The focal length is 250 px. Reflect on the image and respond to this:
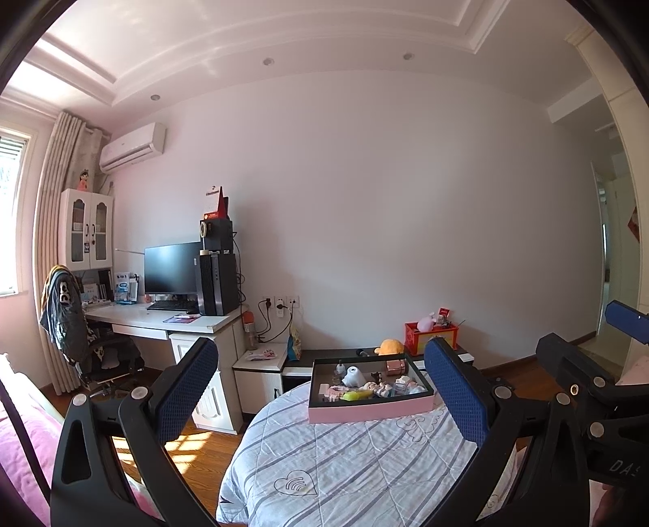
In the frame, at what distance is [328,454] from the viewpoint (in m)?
0.359

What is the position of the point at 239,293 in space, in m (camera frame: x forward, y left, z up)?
(1.636, 0.545, -0.179)

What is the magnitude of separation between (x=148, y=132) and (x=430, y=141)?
2302mm

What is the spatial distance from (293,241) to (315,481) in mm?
1464

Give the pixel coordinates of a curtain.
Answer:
(52, 228)

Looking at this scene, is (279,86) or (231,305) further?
(279,86)

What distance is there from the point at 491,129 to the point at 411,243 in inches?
52.57

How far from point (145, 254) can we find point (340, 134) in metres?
1.702

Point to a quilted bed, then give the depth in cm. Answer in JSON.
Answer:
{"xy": [344, 459], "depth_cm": 34.5}

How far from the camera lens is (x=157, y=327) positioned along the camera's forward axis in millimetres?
1164

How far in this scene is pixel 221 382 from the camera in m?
1.174

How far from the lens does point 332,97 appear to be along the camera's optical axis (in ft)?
5.258

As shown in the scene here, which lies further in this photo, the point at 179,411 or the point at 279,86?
the point at 279,86

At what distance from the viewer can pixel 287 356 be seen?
152.2 centimetres

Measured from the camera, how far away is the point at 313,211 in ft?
5.379

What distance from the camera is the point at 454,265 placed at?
5.228ft

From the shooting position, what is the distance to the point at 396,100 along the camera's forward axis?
1.573 meters

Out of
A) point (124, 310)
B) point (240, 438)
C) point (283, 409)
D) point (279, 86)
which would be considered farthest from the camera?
point (279, 86)

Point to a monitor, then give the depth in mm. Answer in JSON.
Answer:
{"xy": [172, 268], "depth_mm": 1550}

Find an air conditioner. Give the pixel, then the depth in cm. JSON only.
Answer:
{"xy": [131, 147], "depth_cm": 154.2}

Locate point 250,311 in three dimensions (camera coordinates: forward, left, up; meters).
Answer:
(1.678, 0.479, -0.305)

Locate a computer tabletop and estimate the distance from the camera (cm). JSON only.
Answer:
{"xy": [159, 319], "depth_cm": 127.1}
